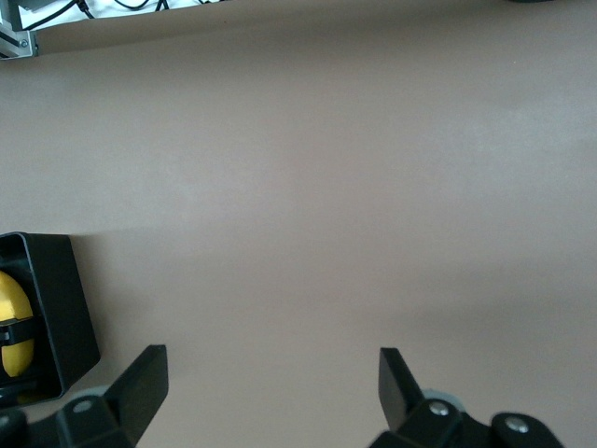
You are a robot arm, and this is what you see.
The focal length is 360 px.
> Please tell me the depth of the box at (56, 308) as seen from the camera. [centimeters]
roughly 52.4 centimeters
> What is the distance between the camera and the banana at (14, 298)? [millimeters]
roughly 556 millimeters
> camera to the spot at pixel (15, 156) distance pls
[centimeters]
roughly 60.2 centimeters
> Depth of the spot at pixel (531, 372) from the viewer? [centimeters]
roughly 56.3 centimeters
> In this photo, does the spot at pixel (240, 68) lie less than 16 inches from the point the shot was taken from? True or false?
false
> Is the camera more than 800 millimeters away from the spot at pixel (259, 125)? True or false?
false
